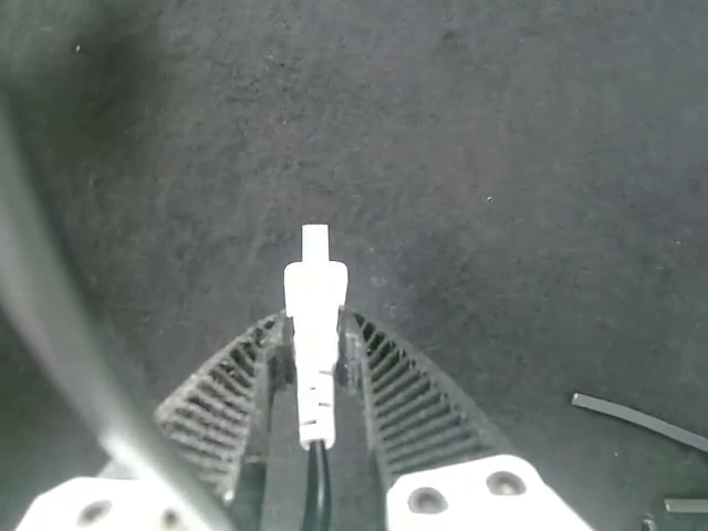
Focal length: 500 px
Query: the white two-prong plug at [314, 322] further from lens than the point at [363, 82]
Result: No.
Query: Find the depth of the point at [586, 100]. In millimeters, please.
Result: About 201 millimeters.
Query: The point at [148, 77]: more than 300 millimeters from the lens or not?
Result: No.
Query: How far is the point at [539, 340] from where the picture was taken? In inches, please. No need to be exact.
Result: About 7 inches.
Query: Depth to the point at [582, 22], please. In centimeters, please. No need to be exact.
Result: About 20 centimeters.
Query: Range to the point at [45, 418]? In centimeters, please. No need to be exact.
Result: About 18 centimeters.
